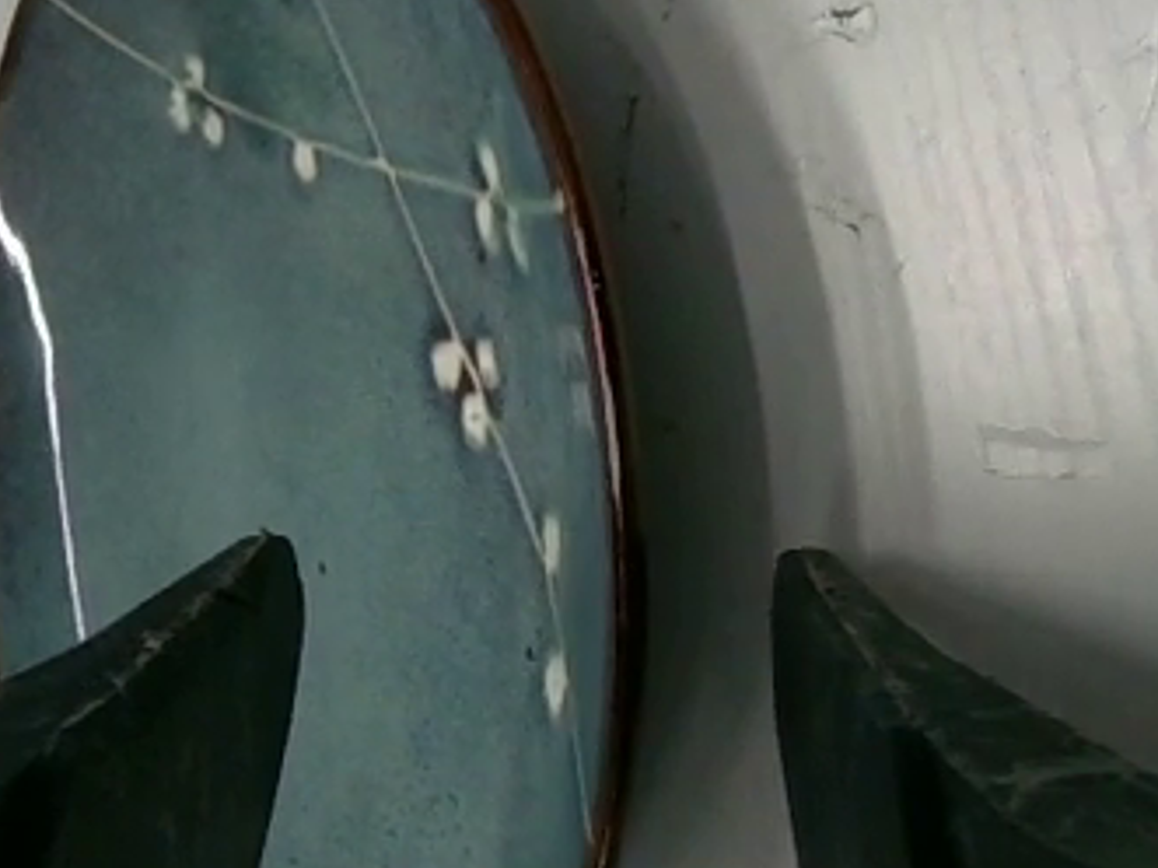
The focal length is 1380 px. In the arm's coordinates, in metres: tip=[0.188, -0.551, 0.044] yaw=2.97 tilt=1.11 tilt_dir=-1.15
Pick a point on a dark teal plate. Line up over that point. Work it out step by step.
Dark teal plate: pixel (281, 271)
Where the gripper would land: (590, 569)
Error right in the picture ~ -0.088 m
Error up in the picture ~ 0.038 m
Picture right, in the arm's axes = (cos(yaw), sin(yaw)) = (cos(2.97), sin(2.97)) = (-0.985, 0.171)
Picture up, in the arm's axes = (-sin(yaw), cos(yaw)) = (-0.171, -0.985)
Move = error right * picture right + error up * picture up = -0.088 * (-0.985, 0.171) + 0.038 * (-0.171, -0.985) = (0.080, -0.052) m
New position = tip + move = (0.188, -0.551) + (0.080, -0.052) = (0.268, -0.603) m
Distance to move = sqrt(0.080**2 + (-0.052)**2) = 0.095 m
Lined up before moving (within 0.02 m)? 0.095 >= 0.02, so no
